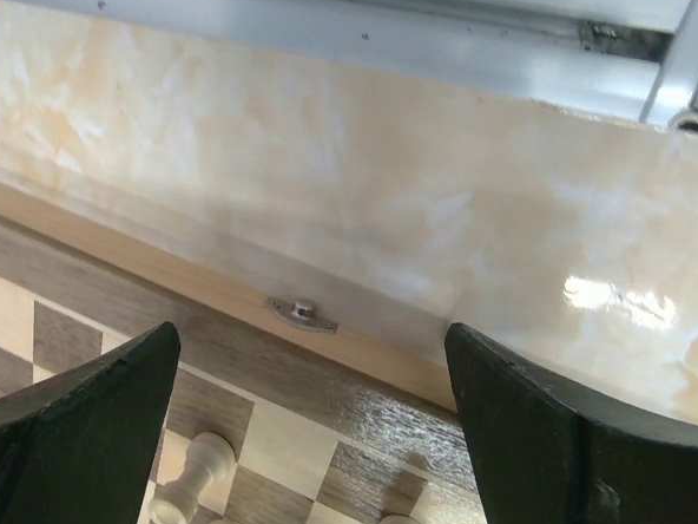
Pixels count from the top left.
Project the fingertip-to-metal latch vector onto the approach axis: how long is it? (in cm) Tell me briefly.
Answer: Close to 1.0 centimeters.
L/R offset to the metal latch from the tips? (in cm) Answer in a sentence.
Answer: My estimate is 0.5 centimeters left.
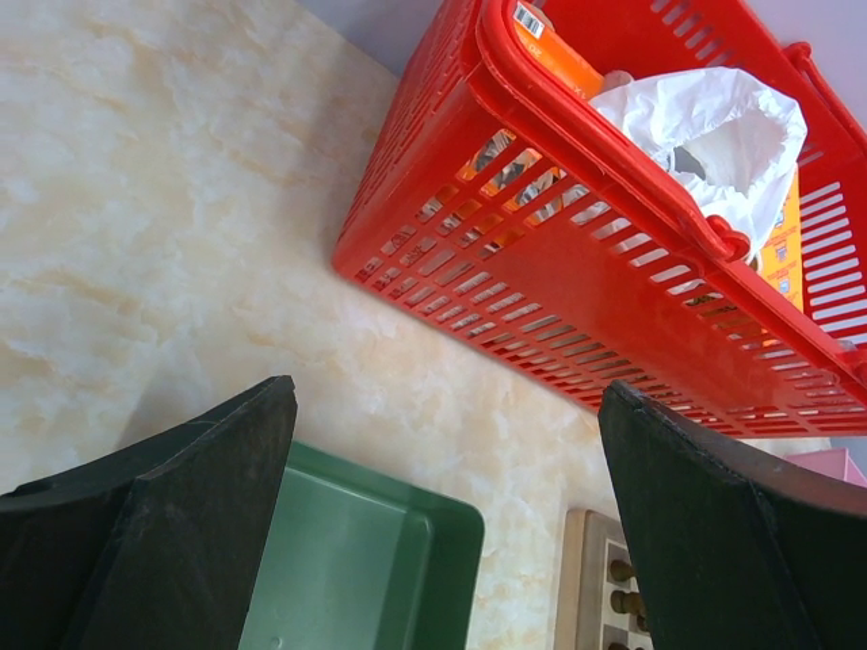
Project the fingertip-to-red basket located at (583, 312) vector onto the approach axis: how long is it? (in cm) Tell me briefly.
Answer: Close to 15.2 centimeters.
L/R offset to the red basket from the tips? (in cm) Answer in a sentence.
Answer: My estimate is 9.2 centimeters right.
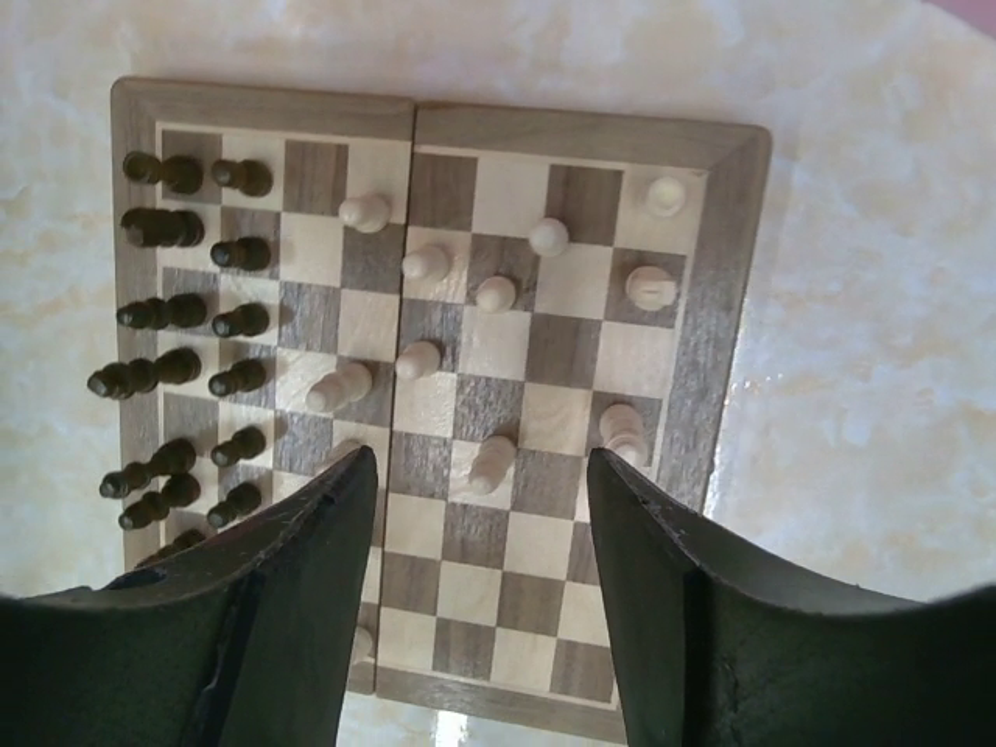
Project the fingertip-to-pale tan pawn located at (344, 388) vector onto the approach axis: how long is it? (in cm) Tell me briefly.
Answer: Close to 7.9 centimeters.
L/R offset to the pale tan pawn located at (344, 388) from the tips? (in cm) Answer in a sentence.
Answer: My estimate is 5.9 centimeters left.
